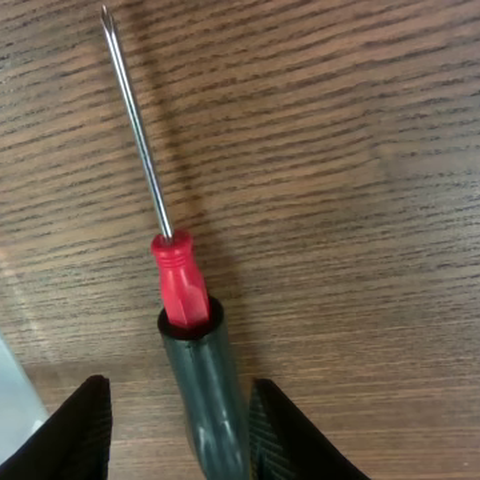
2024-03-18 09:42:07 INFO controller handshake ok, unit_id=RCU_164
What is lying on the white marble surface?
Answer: A screwdriver, but the surface is brown wood grain.
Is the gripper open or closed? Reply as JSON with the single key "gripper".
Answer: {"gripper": "open"}
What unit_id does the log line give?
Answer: RCU_164
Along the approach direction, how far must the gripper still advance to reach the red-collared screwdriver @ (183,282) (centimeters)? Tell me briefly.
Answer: 1.8 cm from the fingertips.
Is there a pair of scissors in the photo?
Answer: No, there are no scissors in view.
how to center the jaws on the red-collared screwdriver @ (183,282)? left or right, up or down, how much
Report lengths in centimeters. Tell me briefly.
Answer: Correction is 0.1 cm to the right and 1.8 cm up.
